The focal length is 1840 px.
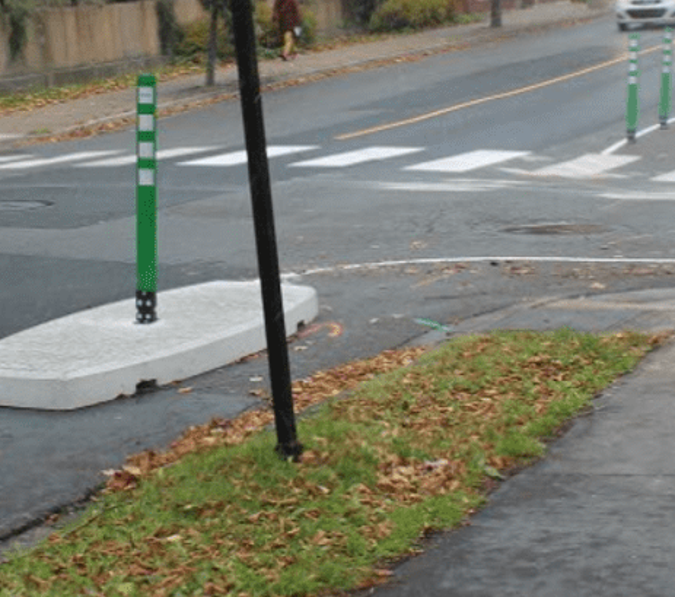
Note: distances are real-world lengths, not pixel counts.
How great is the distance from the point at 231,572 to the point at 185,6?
33681mm

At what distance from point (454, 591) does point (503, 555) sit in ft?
1.30

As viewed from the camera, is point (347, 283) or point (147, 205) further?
point (347, 283)

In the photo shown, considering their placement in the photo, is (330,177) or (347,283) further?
(330,177)

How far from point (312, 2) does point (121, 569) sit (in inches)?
1549

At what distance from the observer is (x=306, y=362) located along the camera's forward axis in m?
9.73

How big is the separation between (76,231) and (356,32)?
3242 cm

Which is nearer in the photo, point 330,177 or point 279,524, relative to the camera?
point 279,524

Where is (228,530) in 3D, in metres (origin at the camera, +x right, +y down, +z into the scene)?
(-0.36, 0.76, 6.09)

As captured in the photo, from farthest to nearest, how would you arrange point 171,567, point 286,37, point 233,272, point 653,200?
point 286,37 > point 653,200 > point 233,272 > point 171,567

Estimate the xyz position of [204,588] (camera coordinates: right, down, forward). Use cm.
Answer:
(-40, 86, 551)

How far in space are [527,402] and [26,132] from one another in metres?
19.9

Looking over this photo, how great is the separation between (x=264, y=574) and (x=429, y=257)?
8.00m

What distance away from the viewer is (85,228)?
15.2m

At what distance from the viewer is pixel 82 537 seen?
6147mm

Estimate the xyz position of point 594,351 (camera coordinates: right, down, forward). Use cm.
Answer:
(125, 25, 917)

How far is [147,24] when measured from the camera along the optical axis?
37105 millimetres

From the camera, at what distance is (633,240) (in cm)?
1433

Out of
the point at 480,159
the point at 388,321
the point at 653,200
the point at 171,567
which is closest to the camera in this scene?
the point at 171,567

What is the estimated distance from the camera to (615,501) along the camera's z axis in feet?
21.5

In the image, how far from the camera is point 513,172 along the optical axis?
65.3ft

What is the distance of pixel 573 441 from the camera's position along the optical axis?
24.5ft

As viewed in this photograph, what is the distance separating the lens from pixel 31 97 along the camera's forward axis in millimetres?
31767
